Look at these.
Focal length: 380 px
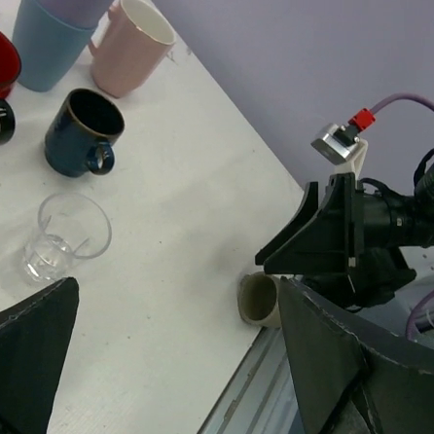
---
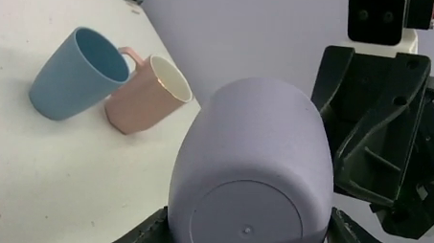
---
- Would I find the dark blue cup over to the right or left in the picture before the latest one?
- left
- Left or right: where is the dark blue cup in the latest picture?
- left
